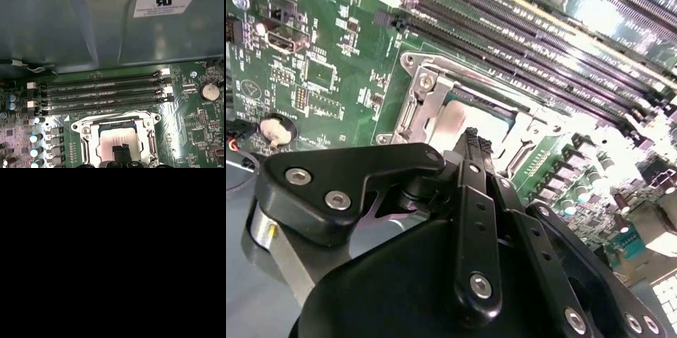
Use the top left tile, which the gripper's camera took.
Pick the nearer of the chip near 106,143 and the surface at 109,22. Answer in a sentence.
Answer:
Of the chip near 106,143 and the surface at 109,22, the shallower in depth is the surface at 109,22.
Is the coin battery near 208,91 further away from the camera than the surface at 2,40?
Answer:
Yes
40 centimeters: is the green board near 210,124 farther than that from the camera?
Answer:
No
